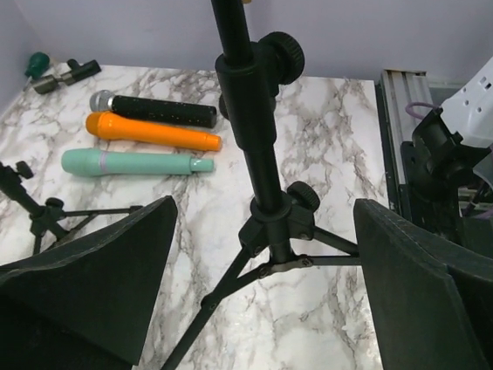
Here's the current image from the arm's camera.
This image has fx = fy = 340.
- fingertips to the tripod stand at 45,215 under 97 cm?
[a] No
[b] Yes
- [b]
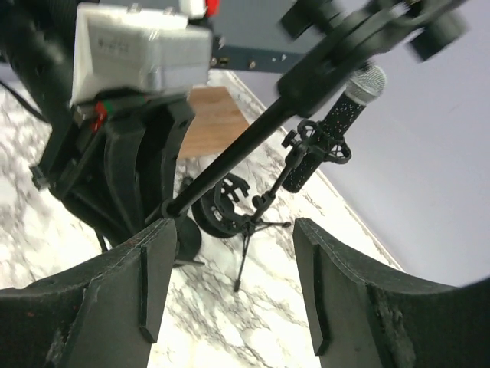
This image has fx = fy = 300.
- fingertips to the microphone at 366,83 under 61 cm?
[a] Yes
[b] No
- [a]
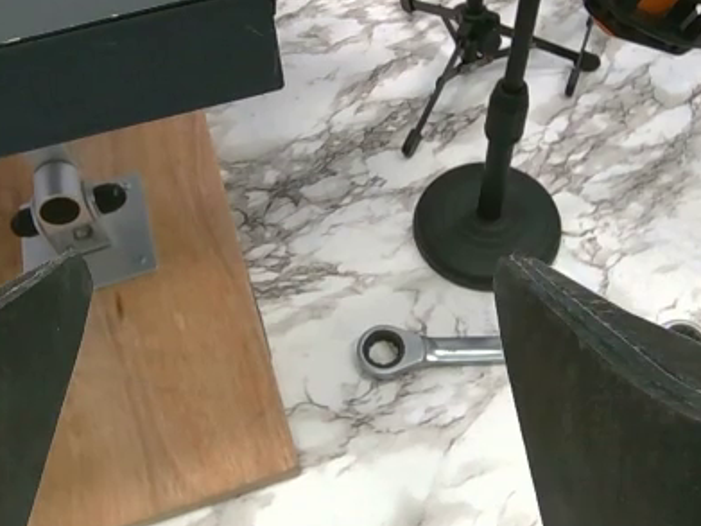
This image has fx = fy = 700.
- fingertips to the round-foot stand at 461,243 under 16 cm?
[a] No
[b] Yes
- [a]
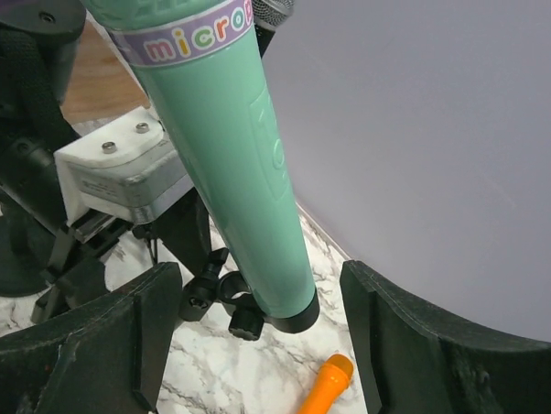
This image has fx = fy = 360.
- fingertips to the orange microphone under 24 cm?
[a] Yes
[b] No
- [b]
